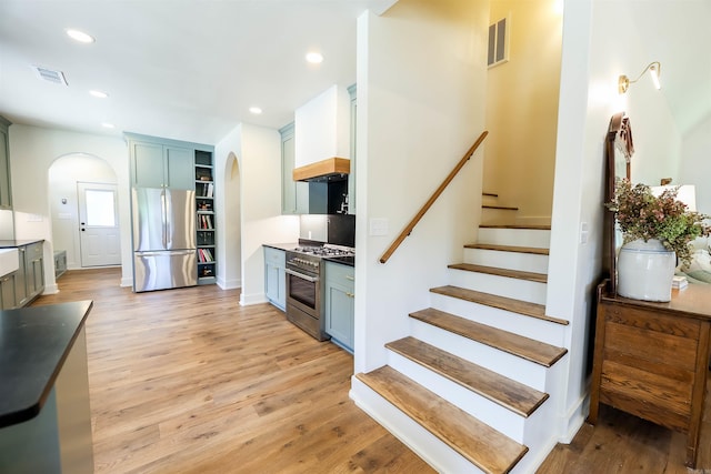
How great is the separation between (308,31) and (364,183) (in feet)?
4.07

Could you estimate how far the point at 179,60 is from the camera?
2537 mm

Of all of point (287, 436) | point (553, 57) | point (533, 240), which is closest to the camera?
point (287, 436)

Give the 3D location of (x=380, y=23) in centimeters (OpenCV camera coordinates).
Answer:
(17, -144, 196)

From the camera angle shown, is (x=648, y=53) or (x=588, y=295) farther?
(x=648, y=53)

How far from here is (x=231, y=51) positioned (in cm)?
240

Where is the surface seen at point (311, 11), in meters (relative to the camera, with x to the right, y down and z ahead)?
(-0.29, -1.50, 1.94)

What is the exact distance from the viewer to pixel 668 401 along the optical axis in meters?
1.61

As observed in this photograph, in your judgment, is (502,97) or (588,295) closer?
(588,295)

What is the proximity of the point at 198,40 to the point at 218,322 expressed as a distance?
2947 millimetres

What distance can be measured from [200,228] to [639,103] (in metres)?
6.21

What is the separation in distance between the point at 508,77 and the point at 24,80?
531 centimetres

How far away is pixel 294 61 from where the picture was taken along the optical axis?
2.56 meters

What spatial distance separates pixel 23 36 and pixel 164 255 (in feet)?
11.4

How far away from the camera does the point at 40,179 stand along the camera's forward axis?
4.62 m

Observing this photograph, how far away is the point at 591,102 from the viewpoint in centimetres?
166

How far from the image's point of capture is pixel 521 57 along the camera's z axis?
3465 mm

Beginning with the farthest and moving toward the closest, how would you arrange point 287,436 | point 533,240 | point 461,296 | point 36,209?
point 36,209 > point 533,240 > point 461,296 > point 287,436

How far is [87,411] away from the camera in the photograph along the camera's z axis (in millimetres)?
1146

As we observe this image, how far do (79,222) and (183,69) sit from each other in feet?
21.8

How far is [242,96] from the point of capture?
3.26 m

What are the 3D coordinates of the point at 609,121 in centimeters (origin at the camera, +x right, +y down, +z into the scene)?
(167, -76, 192)

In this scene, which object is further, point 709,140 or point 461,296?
point 709,140
